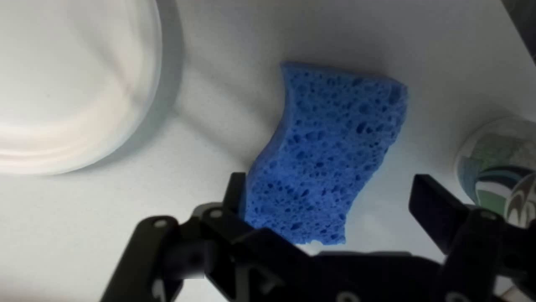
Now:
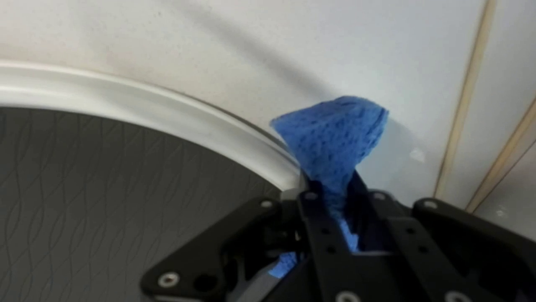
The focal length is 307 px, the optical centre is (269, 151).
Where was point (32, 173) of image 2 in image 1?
out of view
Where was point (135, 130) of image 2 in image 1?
out of view
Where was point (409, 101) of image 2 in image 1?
out of view
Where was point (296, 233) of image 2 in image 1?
on the gripper
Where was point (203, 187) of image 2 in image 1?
out of view
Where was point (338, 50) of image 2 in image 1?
out of view
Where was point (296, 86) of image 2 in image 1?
out of view
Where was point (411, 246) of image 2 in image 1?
on the gripper
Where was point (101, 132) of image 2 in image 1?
out of view
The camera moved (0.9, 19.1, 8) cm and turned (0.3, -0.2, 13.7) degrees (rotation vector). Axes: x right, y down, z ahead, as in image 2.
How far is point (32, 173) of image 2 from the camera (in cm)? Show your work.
Same point in image 1: out of view, so can't triangulate
Estimated depth ~ 15.8 cm
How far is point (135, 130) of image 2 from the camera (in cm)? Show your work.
Same point in image 1: out of view, so can't triangulate
Estimated depth ~ 15.8 cm
